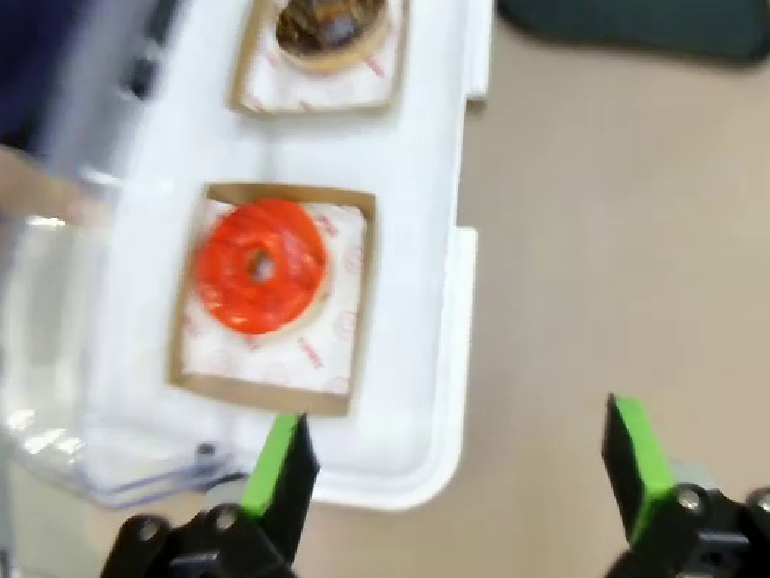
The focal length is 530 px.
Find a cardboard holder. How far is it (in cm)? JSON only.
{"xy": [278, 399], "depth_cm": 33.4}
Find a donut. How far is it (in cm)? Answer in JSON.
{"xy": [262, 259], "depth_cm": 34.5}
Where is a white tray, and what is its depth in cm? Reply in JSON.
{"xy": [390, 455], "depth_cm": 33.1}
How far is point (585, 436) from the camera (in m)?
0.324
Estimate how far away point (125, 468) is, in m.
0.346
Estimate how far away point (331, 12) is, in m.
0.383
